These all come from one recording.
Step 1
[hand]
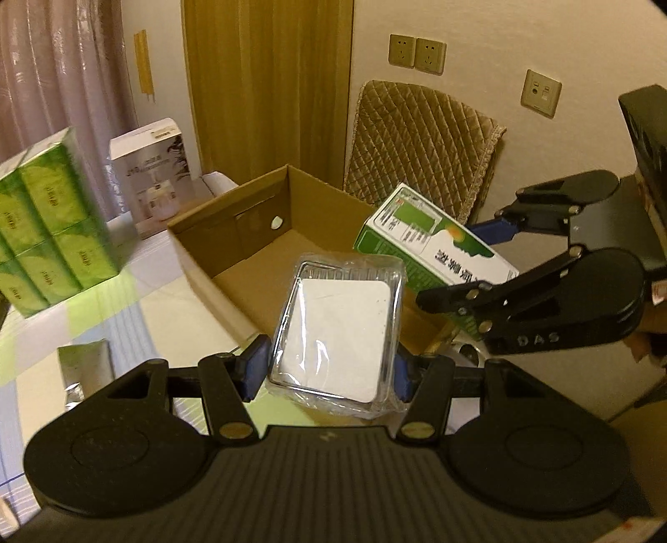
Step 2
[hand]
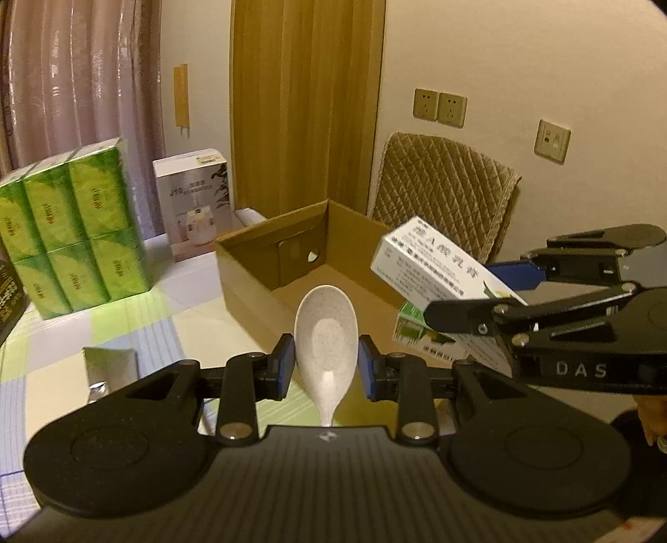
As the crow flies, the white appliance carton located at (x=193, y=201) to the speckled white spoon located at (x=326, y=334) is 47.1 centimetres.
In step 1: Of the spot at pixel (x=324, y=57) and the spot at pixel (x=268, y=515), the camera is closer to the spot at pixel (x=268, y=515).
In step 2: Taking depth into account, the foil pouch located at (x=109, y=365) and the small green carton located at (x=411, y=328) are 40.0 centimetres apart.
